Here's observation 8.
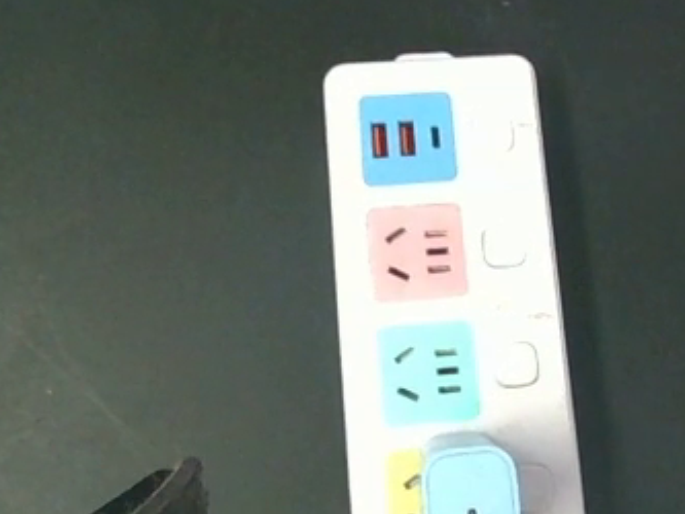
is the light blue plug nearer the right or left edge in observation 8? right
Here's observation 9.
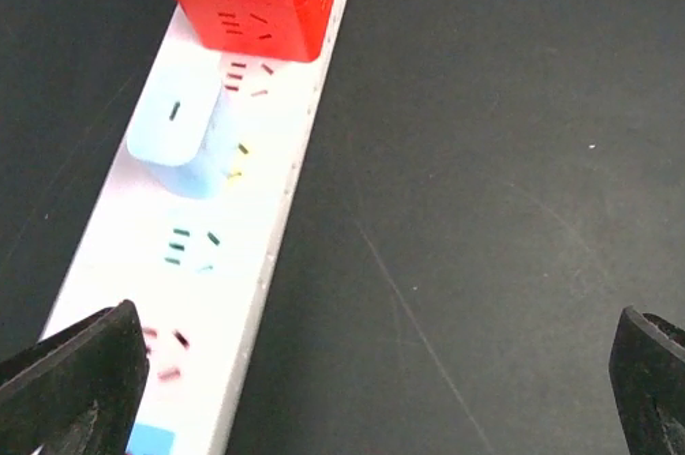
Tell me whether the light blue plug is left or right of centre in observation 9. left
